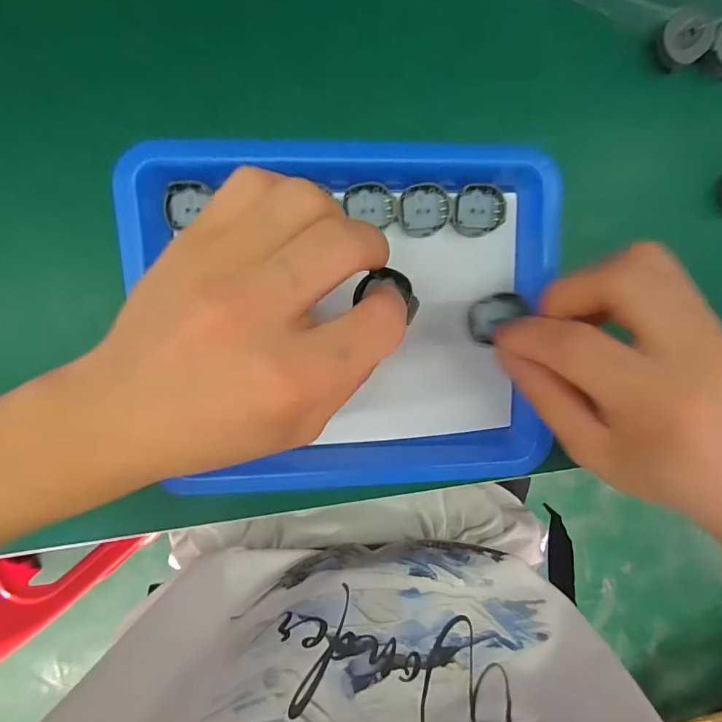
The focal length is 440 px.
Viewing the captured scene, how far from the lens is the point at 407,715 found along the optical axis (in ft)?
0.655

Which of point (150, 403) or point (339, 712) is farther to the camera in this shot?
point (339, 712)

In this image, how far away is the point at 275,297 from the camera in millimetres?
135

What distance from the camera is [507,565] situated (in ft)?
0.903

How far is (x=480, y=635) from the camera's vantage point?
246 mm

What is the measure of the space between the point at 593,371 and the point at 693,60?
0.203 meters

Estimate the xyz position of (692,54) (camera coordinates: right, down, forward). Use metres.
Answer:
(0.177, -0.163, 0.223)

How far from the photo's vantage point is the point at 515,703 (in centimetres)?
21.6

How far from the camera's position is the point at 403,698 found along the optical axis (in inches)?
8.12

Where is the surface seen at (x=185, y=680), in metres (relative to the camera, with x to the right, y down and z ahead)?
(-0.084, 0.154, 0.215)

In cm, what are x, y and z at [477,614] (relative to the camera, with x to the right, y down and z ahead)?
(7.1, 15.3, 25.4)

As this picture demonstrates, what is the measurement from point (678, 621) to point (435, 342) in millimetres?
1293

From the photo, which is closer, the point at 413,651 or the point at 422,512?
the point at 413,651

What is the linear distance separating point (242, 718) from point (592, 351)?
20.3 cm

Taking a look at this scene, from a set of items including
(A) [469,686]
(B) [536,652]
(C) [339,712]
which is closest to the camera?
(C) [339,712]

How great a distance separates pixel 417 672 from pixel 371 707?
0.031 m

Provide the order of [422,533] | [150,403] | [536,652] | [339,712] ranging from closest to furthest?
1. [150,403]
2. [339,712]
3. [536,652]
4. [422,533]

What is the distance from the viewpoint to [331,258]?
14.5 cm

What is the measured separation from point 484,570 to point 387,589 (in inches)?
2.68

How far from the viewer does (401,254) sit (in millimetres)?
245

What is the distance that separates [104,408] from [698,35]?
328 millimetres

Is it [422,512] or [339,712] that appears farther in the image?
[422,512]

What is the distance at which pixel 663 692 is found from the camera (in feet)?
3.465
